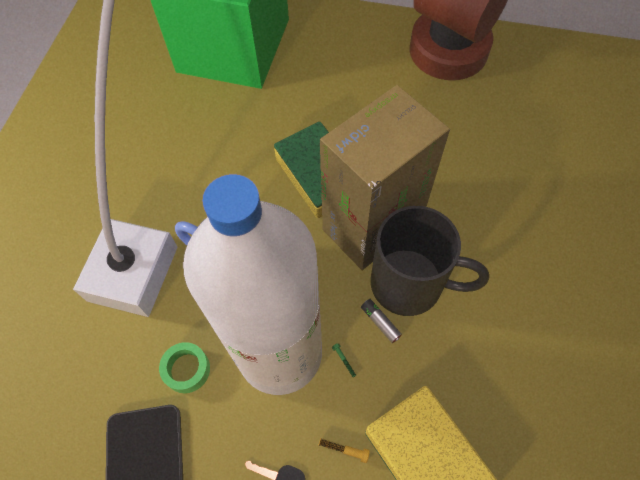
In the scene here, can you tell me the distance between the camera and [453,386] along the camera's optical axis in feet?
1.83

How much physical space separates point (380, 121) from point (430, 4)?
0.26 meters

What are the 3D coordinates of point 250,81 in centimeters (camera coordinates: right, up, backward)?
(-9.0, 20.6, -72.2)

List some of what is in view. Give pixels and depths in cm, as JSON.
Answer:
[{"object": "bottle", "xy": [257, 285], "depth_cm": 33.2}, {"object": "bolt", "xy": [346, 450], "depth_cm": 52.3}]

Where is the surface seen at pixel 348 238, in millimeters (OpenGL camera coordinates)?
(30, 2, -583)

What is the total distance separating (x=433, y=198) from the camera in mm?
654

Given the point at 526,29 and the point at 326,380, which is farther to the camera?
the point at 526,29

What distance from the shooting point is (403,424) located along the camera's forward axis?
51.1 centimetres

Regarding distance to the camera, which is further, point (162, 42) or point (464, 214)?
point (162, 42)

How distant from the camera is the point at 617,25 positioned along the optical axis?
1671 mm

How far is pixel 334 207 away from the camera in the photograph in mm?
559

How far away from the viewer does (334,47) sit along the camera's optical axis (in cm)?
76.3

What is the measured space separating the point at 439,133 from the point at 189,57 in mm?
382

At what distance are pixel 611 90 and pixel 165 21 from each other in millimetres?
569

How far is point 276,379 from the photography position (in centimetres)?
49.4

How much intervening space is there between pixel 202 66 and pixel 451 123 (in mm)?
328

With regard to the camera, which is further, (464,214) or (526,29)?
(526,29)

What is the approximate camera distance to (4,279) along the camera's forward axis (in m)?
0.62
